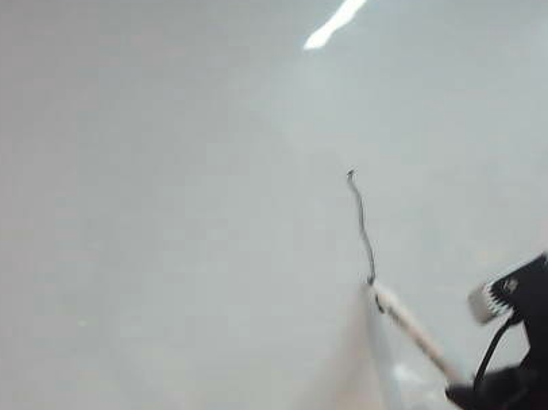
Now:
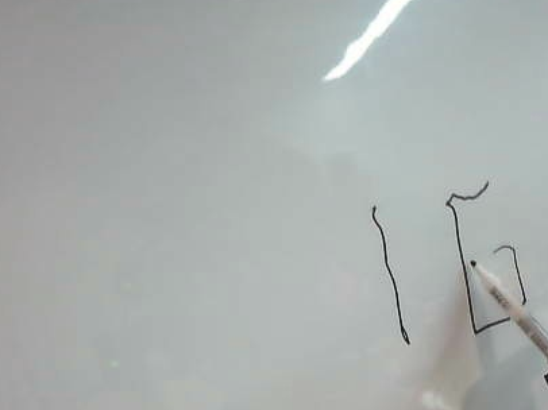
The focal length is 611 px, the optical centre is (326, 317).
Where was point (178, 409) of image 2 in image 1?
[143, 373]
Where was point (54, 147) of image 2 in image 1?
[13, 91]
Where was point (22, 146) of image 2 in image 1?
out of view
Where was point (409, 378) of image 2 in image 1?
[382, 348]
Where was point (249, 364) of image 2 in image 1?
[217, 329]
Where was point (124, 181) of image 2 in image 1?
[89, 130]
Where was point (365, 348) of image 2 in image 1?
[338, 316]
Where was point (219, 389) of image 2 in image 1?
[186, 353]
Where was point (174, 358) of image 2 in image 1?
[139, 320]
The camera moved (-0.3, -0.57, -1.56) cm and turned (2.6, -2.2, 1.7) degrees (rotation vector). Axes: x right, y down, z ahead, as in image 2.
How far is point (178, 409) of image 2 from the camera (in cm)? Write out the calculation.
Match in image 1: (143, 373)
Lens distortion: small
Without the rotation = (143, 373) rotated by (-2.6, 2.2, -1.7) degrees = (170, 405)
Parallax in x = 170 - 178 = -8 px, too small to triangulate
Depth by eye ~ 52.0 cm
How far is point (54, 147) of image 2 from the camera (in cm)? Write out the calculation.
Match in image 1: (13, 91)
Lens distortion: small
Without the rotation = (13, 91) rotated by (-2.6, 2.2, -1.7) degrees = (41, 135)
Parallax in x = 41 - 54 = -13 px
Pixels from centre = 41 - 326 = -285 px
Depth = (focal length * move right - pixels from centre * move ahead) / parallax = (611 * (-0.3) - (-285) * (-1.56)) / (-13) = (-183.3 - 444.6) / (-13) = -627.9 / (-13) = 48.3 cm
